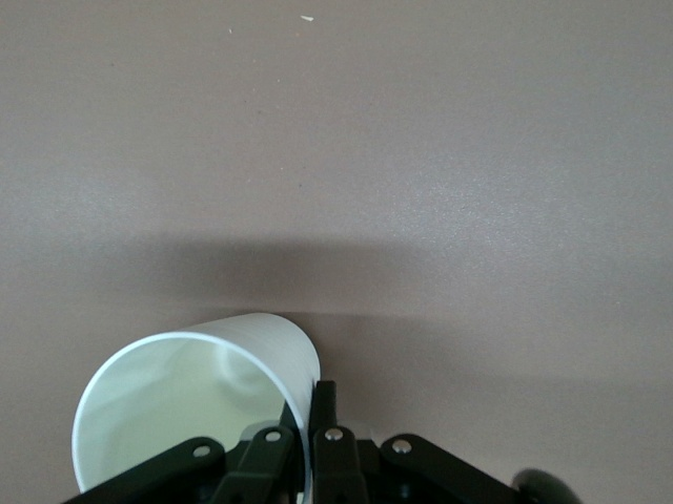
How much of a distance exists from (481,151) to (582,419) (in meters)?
0.138

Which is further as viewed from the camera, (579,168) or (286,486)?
(579,168)

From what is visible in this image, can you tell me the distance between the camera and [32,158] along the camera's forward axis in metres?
0.216

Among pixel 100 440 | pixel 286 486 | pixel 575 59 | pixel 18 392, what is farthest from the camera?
pixel 18 392

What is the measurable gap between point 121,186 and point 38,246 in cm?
5.7

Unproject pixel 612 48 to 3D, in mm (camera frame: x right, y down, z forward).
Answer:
(129, -97, 190)

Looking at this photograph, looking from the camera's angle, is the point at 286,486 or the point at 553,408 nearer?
the point at 286,486

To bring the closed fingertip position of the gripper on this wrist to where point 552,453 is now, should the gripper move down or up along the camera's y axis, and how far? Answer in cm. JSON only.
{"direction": "down", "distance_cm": 3.8}

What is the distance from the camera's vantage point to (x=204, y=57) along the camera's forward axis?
0.207m

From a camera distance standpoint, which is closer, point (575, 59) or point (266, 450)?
point (266, 450)

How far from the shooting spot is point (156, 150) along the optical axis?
8.27 inches

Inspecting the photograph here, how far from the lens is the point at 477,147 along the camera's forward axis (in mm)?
196

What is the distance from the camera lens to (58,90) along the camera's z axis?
214 millimetres

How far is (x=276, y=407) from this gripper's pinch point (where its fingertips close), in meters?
0.047

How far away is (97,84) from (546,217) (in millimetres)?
238

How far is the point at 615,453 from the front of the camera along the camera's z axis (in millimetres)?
194

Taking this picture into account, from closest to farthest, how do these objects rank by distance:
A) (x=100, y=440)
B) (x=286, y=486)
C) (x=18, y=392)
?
(x=286, y=486), (x=100, y=440), (x=18, y=392)

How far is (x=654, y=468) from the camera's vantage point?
0.192m

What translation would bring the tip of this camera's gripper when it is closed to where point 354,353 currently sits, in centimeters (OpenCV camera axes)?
(1.9, -1.0, 4.0)

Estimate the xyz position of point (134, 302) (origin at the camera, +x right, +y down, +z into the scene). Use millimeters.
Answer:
(-108, 26, 213)

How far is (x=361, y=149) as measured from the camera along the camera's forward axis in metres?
0.201

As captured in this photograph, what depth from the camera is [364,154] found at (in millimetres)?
201

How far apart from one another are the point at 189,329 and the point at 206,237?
8.3 cm

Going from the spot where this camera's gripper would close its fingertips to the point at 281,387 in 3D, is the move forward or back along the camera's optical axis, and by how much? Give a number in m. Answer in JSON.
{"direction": "back", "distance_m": 0.041}

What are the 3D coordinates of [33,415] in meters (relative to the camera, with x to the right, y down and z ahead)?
(-0.166, 0.088, 0.219)

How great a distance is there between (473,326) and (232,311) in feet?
0.396

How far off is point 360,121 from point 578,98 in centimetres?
10.4
